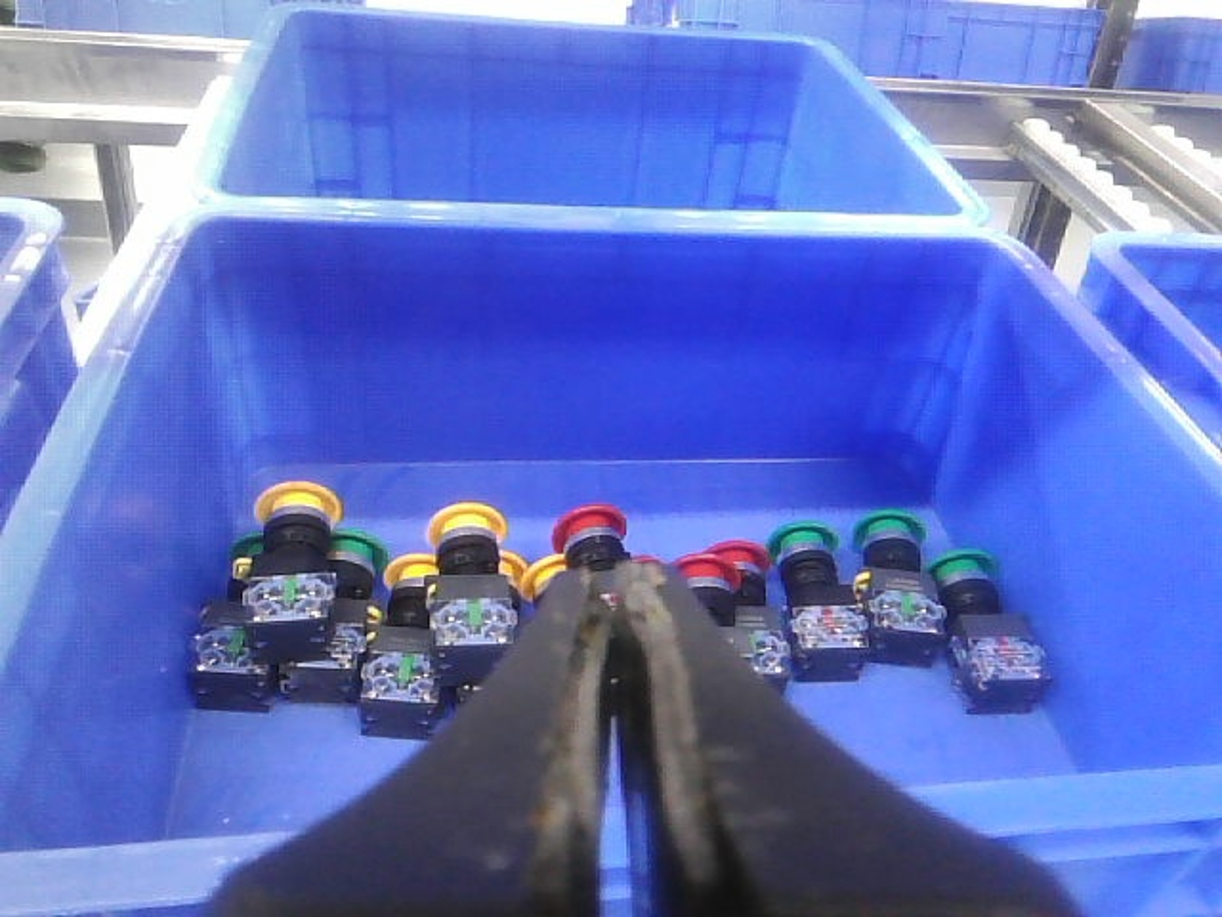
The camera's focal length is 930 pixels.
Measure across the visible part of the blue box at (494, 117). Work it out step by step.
Actual size ≈ 43.0 cm
Opposite edges: (227, 101), (928, 144)
Apparent size = √((928 − 227)² + (144 − 101)²) = 702 px
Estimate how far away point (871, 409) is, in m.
0.568
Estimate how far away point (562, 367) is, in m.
0.518
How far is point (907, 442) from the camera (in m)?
0.578
